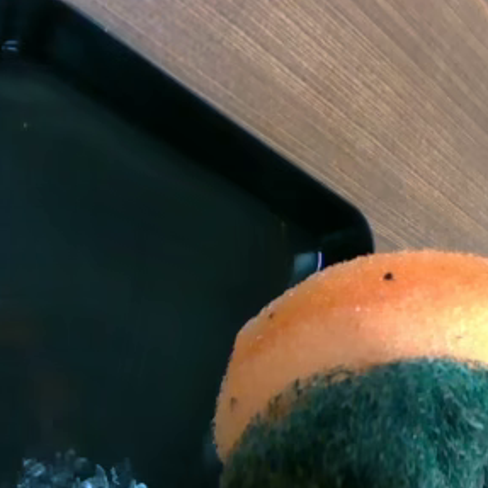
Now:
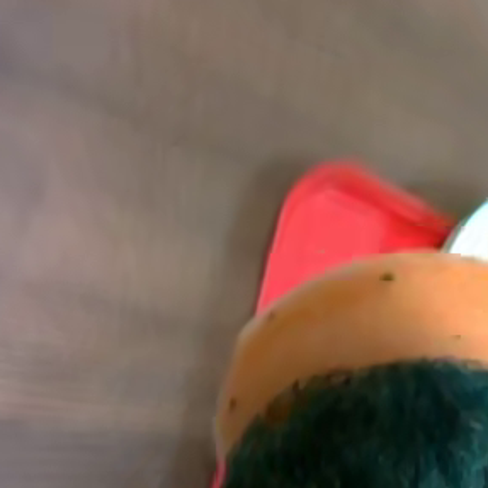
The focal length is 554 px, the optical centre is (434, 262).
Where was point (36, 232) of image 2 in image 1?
hidden
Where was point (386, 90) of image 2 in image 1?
out of view
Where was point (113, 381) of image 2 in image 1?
hidden
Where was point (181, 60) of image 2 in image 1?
[449, 230]
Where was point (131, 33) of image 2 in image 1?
[426, 212]
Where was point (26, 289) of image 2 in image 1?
hidden
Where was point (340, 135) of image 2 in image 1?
out of view
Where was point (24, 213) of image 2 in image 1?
hidden
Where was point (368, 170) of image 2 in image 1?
out of view
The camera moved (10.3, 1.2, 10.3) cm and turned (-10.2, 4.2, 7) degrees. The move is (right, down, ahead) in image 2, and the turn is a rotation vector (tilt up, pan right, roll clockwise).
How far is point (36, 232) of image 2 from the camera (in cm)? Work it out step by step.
In image 1: hidden, so can't triangulate
Depth ~ 22.7 cm
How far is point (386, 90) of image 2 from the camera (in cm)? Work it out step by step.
In image 1: out of view, so can't triangulate
Depth ~ 38.6 cm
